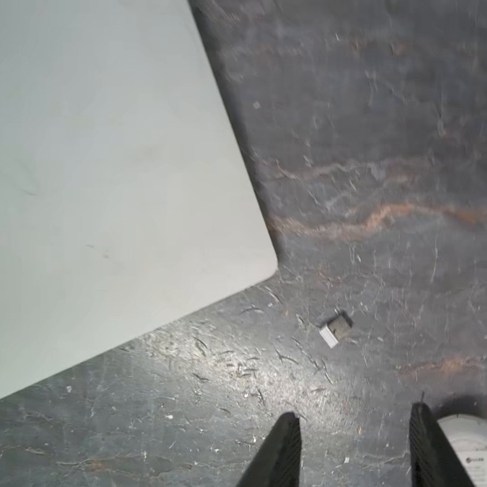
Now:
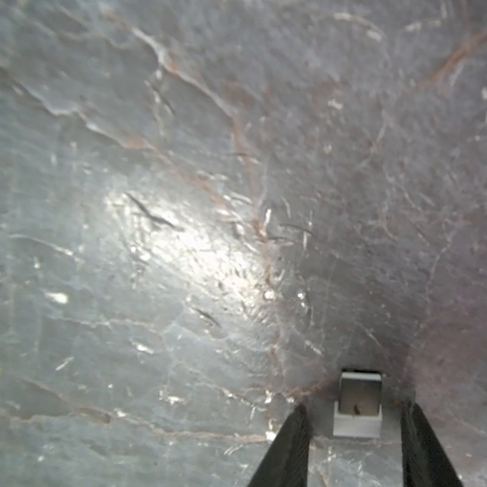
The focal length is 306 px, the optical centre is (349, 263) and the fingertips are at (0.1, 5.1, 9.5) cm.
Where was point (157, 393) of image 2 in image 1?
[209, 449]
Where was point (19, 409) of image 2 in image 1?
[154, 471]
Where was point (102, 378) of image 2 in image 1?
[187, 447]
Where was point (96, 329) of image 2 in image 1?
[184, 426]
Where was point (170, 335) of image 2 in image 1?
[212, 421]
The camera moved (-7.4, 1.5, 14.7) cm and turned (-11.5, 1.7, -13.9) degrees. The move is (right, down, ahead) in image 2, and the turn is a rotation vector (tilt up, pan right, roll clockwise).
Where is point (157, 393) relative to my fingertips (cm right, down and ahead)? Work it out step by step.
In image 1: (209, 449)
Lens distortion: small, but non-square pixels can throw off triangulation
Depth by eye ~ 9.3 cm
Right of the camera ~ -5.9 cm
Down from the camera ~ 3.7 cm
From the fingertips = (right, down, depth) - fingertips = (-5.9, 3.7, 9.3) - (0.1, 5.1, 9.5) = (-6.0, -1.4, -0.2) cm
Is that point where the fingertips would close? no
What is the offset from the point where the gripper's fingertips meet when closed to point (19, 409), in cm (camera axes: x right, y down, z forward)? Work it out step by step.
In image 1: (154, 471)
Lens distortion: small
Without the rotation = (154, 471) rotated by (11.5, -1.7, 13.9) degrees = (125, 347)
Disparity in x = 125 - 19 = 106 px
Pixels from centre = 125 - 349 = -224 px
Depth = (focal length * move right - pixels from centre * move ahead) / disparity = (306 * (-7.4) - (-224) * 14.7) / 106 = (-2264.4 - (-3292.8)) / 106 = 1028.4 / 106 = 9.7 cm
Right of the camera ~ -10.5 cm
Down from the camera ~ 4.4 cm
From the fingertips = (right, down, depth) - fingertips = (-10.5, 4.4, 9.7) - (0.1, 5.1, 9.5) = (-10.6, -0.7, 0.2) cm
Is that point where the fingertips would close? no
